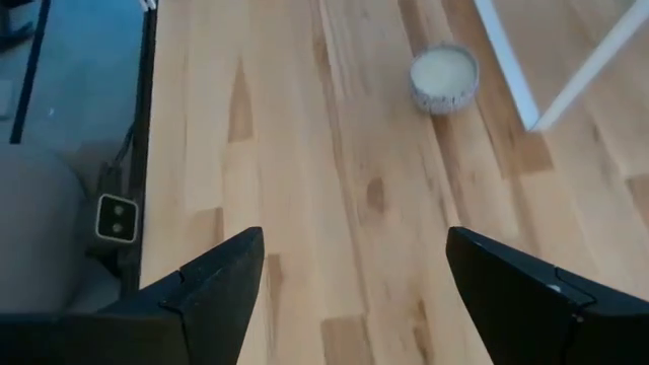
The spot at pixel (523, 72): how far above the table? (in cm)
It's 0.0cm up.

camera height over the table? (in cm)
It's 29.5cm up.

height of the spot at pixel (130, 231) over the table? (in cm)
Its height is 1.8cm.

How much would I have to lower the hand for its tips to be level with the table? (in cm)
I'd estimate 18.6cm.

